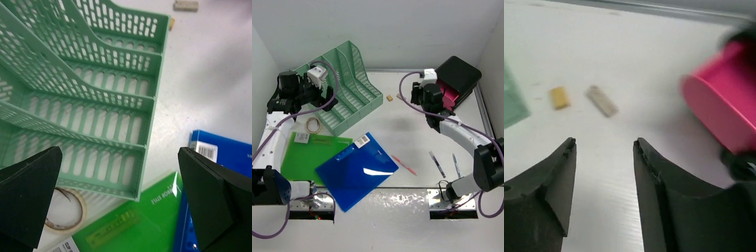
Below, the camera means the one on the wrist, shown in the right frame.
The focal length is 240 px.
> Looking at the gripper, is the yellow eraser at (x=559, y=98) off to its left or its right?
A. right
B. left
B
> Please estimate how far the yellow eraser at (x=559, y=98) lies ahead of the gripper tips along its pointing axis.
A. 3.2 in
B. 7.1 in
B
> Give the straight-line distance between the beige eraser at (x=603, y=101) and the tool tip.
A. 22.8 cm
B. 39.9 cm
A
